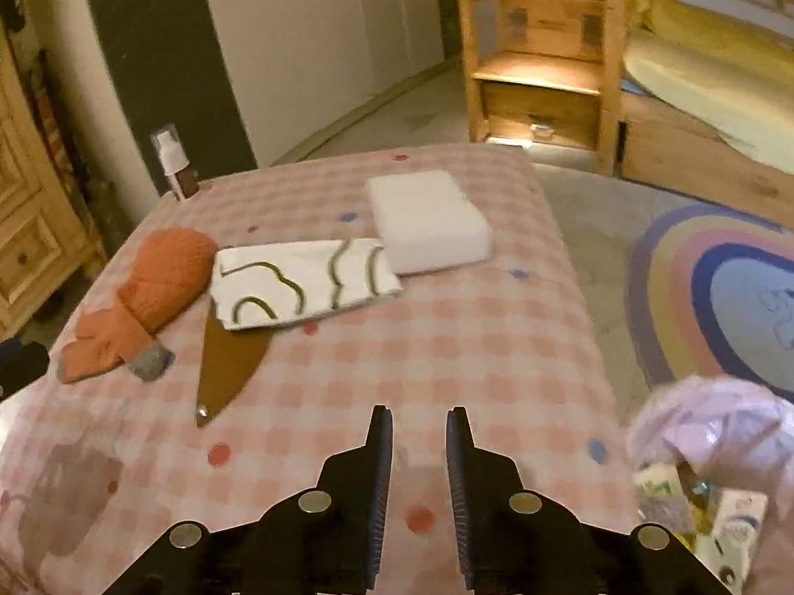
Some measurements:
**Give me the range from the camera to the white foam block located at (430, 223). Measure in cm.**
Estimated at 27.4 cm.

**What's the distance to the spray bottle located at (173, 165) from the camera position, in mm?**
406 mm.

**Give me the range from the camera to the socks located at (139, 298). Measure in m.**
Close to 0.266 m.

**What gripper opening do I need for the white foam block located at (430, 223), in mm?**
Around 72 mm, I'd say.

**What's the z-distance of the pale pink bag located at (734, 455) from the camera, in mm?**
365 mm.

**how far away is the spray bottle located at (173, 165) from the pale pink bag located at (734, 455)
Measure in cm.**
Straight line: 72.8 cm.

